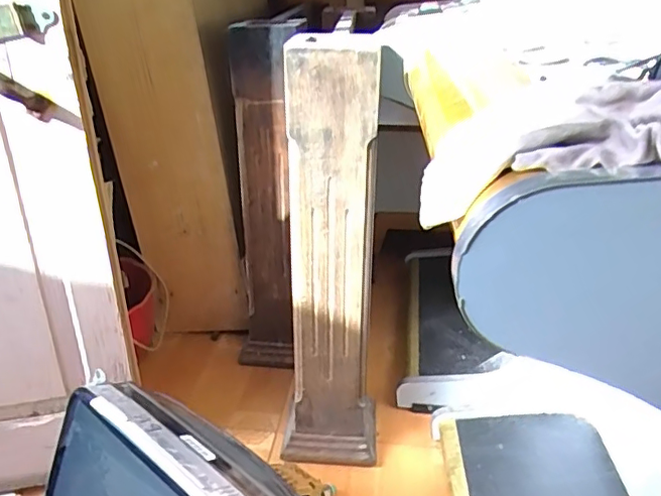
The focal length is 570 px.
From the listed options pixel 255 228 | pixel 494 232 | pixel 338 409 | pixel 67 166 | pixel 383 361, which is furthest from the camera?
pixel 383 361

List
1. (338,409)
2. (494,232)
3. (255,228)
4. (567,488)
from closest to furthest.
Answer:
1. (494,232)
2. (567,488)
3. (338,409)
4. (255,228)

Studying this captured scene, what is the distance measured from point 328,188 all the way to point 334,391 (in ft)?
1.282

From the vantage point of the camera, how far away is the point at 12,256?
804 millimetres

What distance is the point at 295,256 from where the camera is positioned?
0.925 m

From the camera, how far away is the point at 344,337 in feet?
3.195

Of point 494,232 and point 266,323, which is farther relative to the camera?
point 266,323

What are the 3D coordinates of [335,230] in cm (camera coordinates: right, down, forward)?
(0.7, -2.7, 88.1)

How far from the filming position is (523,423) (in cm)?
105.8

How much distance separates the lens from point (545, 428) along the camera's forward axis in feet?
3.413

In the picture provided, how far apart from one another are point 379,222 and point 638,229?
146.0 centimetres

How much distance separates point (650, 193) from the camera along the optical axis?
0.869ft

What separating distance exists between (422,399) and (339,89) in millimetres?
684

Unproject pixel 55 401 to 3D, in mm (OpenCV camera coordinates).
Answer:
(-446, 249, 927)

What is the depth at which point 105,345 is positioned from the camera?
902 mm

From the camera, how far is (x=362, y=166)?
83.6 cm

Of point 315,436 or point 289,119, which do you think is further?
point 315,436

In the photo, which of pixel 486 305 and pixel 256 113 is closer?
pixel 486 305

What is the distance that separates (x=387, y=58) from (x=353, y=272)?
33.1cm

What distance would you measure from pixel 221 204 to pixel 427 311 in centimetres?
58.0

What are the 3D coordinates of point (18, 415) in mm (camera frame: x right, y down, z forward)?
(-504, 271, 923)

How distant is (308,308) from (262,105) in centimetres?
41.0

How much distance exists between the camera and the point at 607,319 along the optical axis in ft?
0.996
